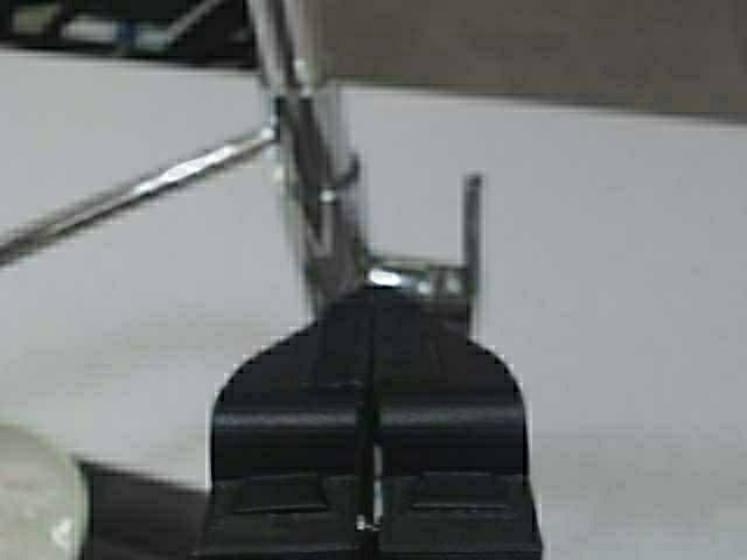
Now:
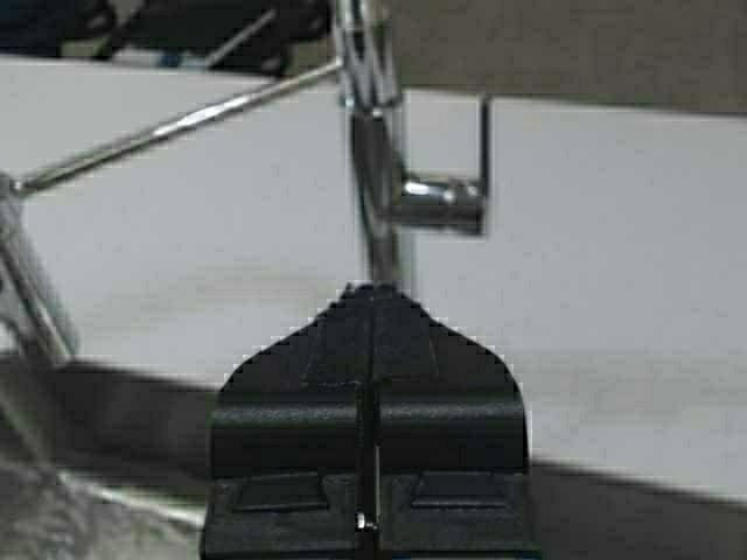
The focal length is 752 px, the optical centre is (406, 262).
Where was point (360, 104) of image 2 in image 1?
[305, 173]
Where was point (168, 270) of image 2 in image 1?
[98, 320]
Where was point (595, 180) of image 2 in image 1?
[600, 204]
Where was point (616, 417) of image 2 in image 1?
[631, 521]
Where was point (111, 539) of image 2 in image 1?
out of view
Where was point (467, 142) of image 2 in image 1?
[451, 155]
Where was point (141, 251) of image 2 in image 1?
[67, 294]
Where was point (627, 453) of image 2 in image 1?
out of view
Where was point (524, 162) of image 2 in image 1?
[517, 181]
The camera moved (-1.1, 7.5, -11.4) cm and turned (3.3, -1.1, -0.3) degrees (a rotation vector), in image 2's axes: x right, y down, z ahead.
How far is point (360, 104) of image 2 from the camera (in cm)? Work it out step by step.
Same point in image 1: (305, 173)
Lens distortion: small
Without the rotation = (305, 173) rotated by (-3.3, 1.1, 0.3) degrees = (320, 216)
Parallax in y = 216 − 104 = 112 px
Pixels from centre = 216 − 262 = -46 px
Depth = (focal length × move down − pixels from centre × move ahead) ÷ parallax = (752 × 7.5 − (-46) × (-11.4)) ÷ 112 = (5640 − 524.4) ÷ 112 = 5115.6 ÷ 112 = 45.7 cm
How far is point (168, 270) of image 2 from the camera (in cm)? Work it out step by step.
Same point in image 1: (98, 320)
Lens distortion: small
Without the rotation = (98, 320) rotated by (-3.3, 1.1, 0.3) degrees = (113, 362)
Parallax in y = 362 − 270 = 92 px
Pixels from centre = 362 − 262 = 100 px
Depth = (focal length × move down − pixels from centre × move ahead) ÷ parallax = (752 × 7.5 − 100 × (-11.4)) ÷ 92 = (5640 − (-1140)) ÷ 92 = 6780 ÷ 92 = 73.7 cm
